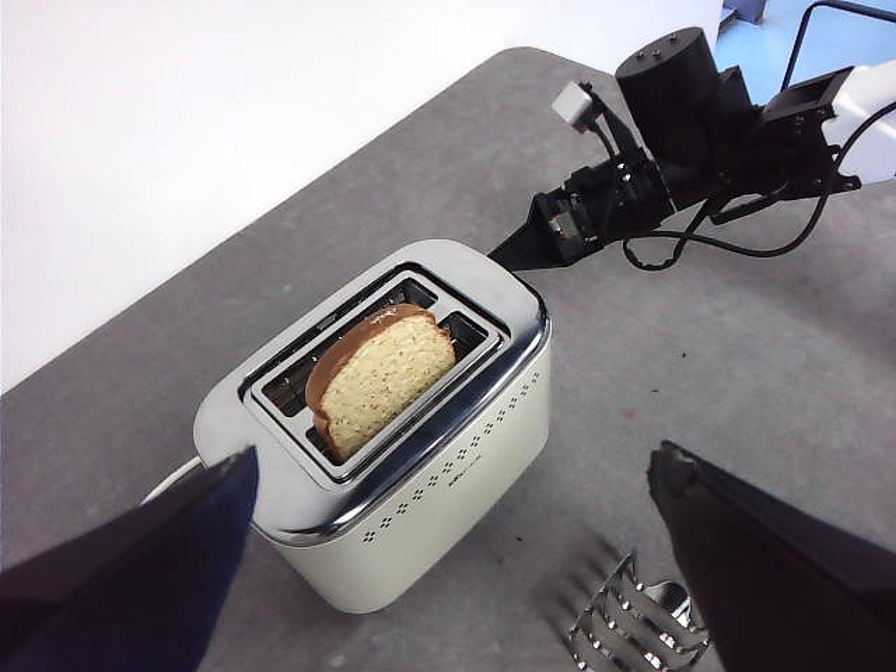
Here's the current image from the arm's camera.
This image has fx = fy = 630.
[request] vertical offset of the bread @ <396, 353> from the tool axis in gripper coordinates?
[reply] 83 mm down.
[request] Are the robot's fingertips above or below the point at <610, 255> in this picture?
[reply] Below.
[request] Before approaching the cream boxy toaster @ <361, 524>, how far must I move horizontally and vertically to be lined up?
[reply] 59 mm left and 172 mm down.
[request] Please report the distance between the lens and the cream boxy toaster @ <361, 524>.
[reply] 389 mm.
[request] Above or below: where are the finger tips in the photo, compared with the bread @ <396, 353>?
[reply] Below.
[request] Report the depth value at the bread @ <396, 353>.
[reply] 414 mm.
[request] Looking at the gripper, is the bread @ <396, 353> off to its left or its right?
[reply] Left.
